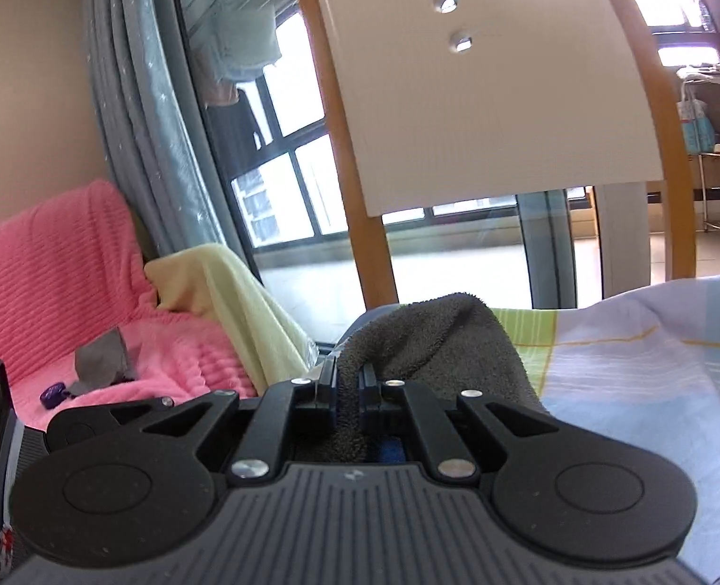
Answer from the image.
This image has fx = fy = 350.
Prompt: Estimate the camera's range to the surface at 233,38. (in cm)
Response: 122.7 centimetres

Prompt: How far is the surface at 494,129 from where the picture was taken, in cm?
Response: 28.2 centimetres

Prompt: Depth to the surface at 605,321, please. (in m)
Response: 0.260 metres

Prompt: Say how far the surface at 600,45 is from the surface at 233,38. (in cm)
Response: 160.6 centimetres

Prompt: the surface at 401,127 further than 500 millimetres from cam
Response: no

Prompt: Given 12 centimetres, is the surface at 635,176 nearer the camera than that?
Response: no

